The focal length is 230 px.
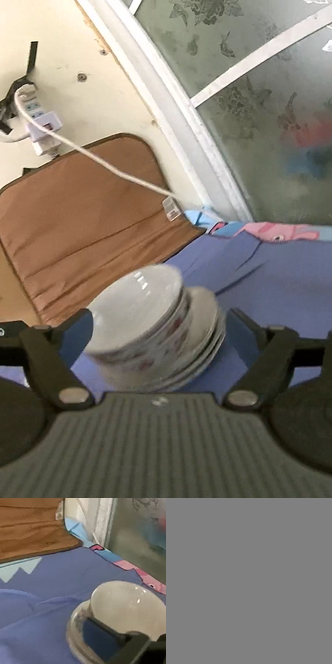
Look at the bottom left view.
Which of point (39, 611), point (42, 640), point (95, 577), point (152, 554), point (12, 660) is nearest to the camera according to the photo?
point (12, 660)

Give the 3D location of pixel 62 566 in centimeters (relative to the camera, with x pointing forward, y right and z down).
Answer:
(44.4, -4.1, -2.9)

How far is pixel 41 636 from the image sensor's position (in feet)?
0.89

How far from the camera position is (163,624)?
0.23 metres

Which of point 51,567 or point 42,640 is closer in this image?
point 42,640

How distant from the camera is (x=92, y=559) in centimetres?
48.8

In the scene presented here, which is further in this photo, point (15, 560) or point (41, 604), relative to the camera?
point (15, 560)

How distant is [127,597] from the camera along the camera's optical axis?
0.25 m

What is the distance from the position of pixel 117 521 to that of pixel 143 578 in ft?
0.90

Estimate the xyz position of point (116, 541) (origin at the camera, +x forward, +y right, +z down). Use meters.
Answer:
(0.697, 0.109, -0.119)

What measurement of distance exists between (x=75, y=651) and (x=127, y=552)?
1.617ft

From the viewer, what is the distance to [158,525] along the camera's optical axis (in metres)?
0.57

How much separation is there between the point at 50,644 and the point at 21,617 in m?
0.06

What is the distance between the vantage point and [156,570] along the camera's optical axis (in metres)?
0.62

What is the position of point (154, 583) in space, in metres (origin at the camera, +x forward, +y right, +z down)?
(0.450, 0.149, 0.006)

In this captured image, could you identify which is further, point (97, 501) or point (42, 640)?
point (97, 501)

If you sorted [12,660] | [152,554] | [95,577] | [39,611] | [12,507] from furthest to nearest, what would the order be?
[152,554] → [12,507] → [95,577] → [39,611] → [12,660]

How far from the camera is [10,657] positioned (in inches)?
9.23

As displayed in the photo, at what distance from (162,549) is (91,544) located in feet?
0.65

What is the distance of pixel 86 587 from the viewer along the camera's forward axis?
39.3cm

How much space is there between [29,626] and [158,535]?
44.7 cm

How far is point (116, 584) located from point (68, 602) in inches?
3.97

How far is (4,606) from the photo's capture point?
0.31 metres
